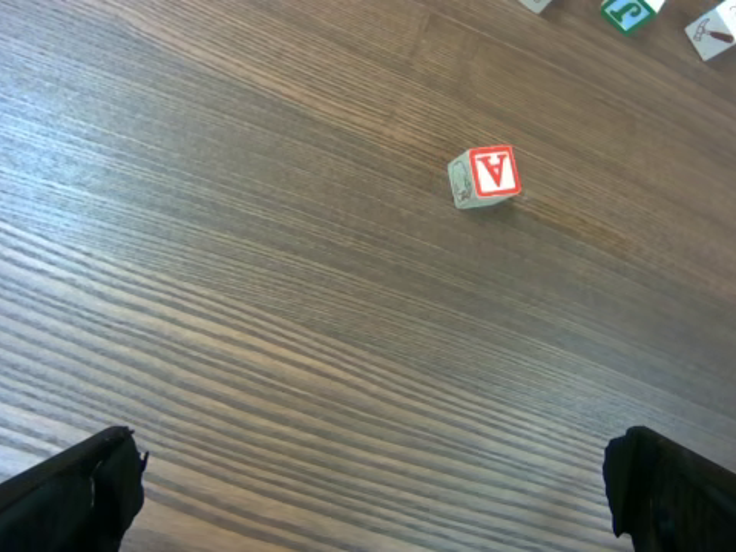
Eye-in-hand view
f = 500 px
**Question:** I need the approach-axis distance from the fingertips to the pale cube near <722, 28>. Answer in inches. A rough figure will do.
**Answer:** 13

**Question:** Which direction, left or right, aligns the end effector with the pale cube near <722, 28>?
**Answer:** right

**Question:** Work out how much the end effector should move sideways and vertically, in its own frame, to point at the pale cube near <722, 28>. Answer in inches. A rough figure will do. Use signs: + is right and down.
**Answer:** 10, -3

